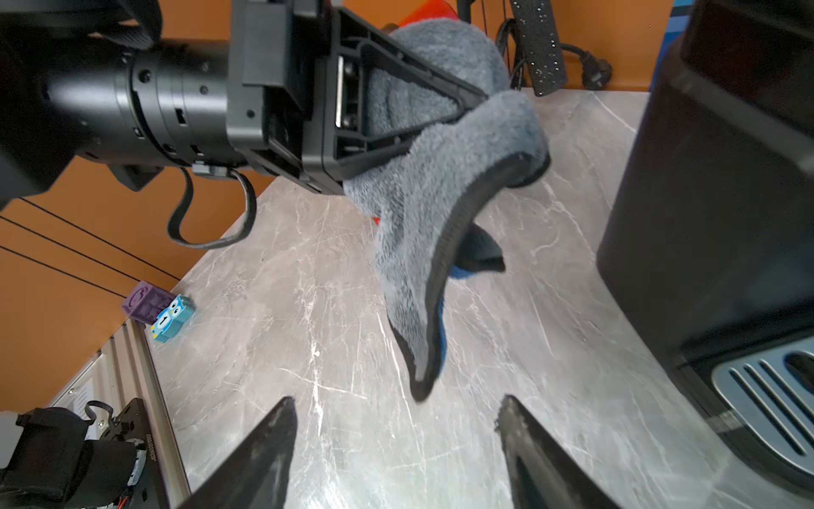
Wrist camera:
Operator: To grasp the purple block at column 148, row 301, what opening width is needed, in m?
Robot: 0.060 m.
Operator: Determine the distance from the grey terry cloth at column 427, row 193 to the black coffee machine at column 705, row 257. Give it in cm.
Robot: 16.1 cm.
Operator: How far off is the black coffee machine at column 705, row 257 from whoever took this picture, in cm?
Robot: 15.3 cm.
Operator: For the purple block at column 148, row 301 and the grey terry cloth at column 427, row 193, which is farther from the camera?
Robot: The purple block.
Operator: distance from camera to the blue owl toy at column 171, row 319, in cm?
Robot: 49.8 cm.
